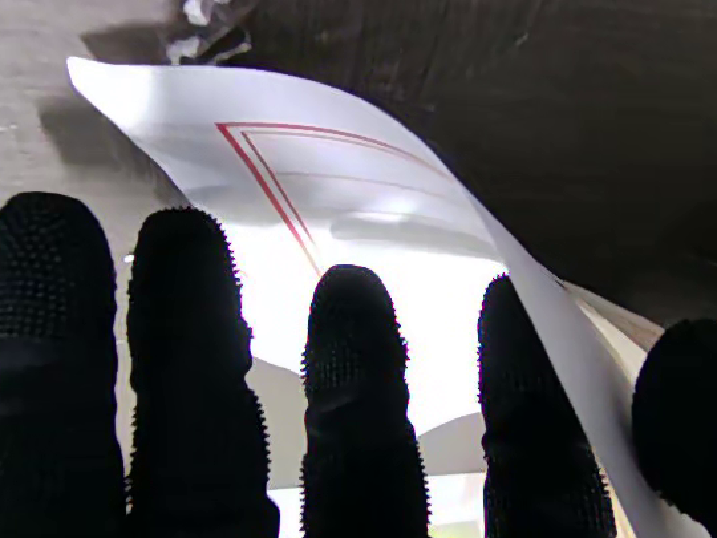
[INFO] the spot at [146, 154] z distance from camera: 117 millimeters
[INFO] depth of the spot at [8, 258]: 86 millimeters
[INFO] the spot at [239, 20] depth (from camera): 95 millimeters
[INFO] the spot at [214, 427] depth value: 91 millimeters
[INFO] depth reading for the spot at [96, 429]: 85 millimeters
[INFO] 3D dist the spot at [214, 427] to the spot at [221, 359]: 9 millimeters
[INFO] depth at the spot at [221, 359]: 95 millimeters
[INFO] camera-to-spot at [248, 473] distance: 91 millimeters
